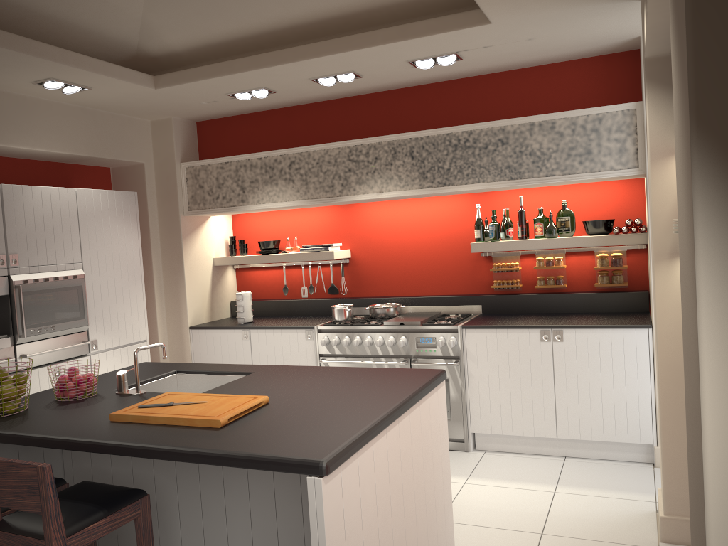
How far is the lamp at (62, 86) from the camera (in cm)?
461.7
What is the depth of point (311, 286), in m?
6.339
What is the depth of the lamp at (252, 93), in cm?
520.4
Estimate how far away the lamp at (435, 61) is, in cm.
457.1
